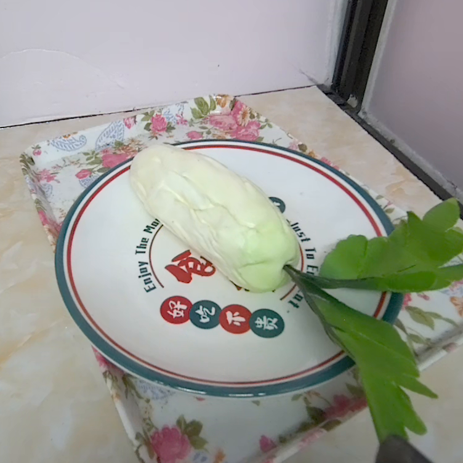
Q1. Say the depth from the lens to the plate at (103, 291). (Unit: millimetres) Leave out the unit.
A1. 240

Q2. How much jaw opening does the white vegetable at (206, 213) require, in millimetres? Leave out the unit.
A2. 52

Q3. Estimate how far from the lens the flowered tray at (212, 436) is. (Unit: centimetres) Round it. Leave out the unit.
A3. 19

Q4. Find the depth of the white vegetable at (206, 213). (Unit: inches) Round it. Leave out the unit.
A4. 10

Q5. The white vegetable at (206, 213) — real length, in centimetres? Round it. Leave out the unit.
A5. 12

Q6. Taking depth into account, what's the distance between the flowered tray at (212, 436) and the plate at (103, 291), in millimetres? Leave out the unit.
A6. 96

